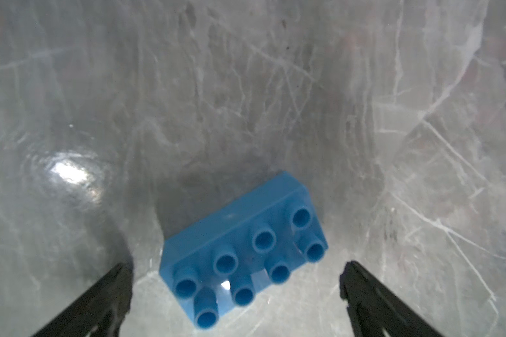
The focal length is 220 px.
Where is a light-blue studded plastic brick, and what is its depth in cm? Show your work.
Position in the image: (240, 252)
Edges: (172, 293), (313, 207)
Apparent size = √((313 - 172)² + (293 - 207)²) = 165 px
Actual size ≈ 6.2 cm
Depth = focal length × actual size / apparent size = 220 × 6.2 / 165 = 8.3 cm
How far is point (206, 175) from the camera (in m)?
0.094
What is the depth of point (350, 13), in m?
0.093
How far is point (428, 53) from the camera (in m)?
0.105
